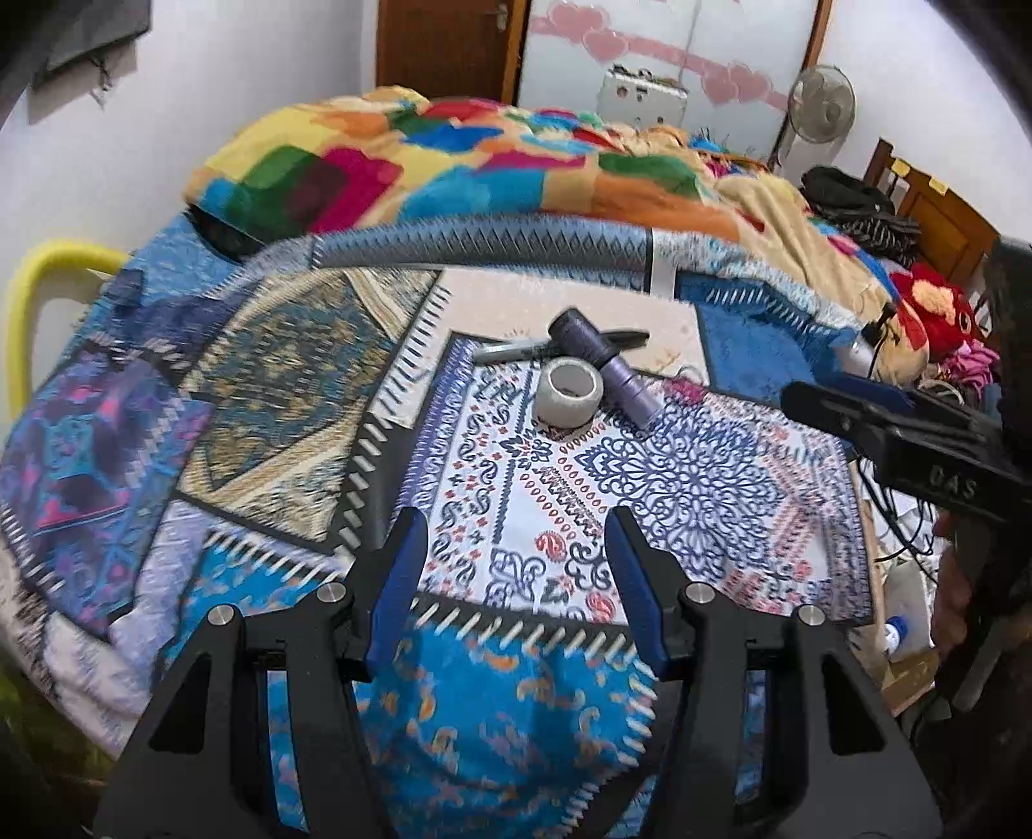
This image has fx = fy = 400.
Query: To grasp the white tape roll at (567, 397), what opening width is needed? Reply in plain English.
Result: The real width of the white tape roll at (567, 397) is roughly 1.4 inches.
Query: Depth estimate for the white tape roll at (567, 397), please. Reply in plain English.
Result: From where the picture was taken, the white tape roll at (567, 397) is about 8.3 inches away.
